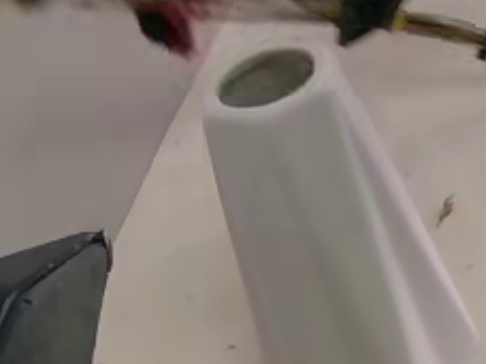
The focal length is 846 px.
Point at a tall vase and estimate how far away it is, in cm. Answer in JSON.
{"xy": [337, 259], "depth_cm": 25.8}
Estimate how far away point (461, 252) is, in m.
0.372
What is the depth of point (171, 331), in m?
0.384
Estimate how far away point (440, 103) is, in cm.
45.8
